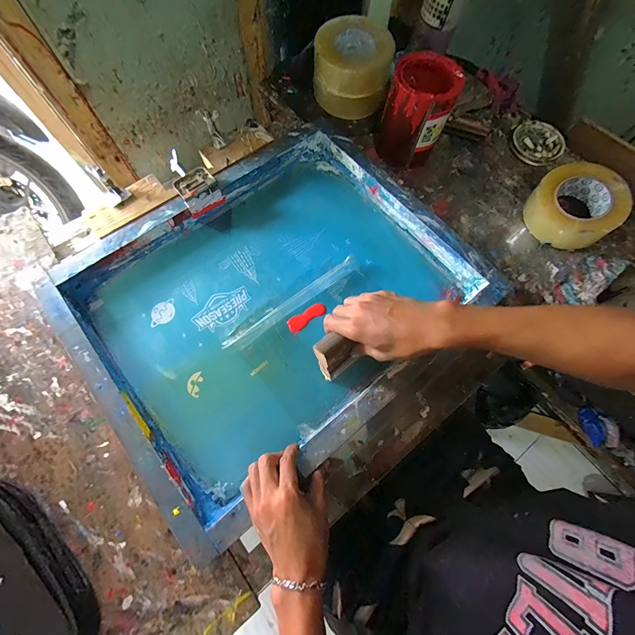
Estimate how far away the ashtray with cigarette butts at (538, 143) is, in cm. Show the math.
Endpoints: (509, 142), (565, 142)
Actual span ≈ 11.2 cm
Span in the image = 565 - 509 = 56 px
Focal length ≈ 310 px
Distance = focal length · actual span / span in the image = 310 · 11.2 / 56 = 62.0 cm
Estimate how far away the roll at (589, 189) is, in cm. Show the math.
Endpoints: (523, 206), (633, 205)
Actual span ≈ 18.5 cm
Span in the image = √((633 - 523)² + (206 - 205)²) = 110 px
Distance = focal length · actual span / span in the image = 310 · 18.5 / 110 = 52.1 cm
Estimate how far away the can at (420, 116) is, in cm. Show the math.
Endpoints: (435, 52), (405, 167)
Actual span ≈ 21.0 cm
Span in the image = √((435 - 405)² + (167 - 52)²) = 119 px
Distance = focal length · actual span / span in the image = 310 · 21.0 / 119 = 54.7 cm
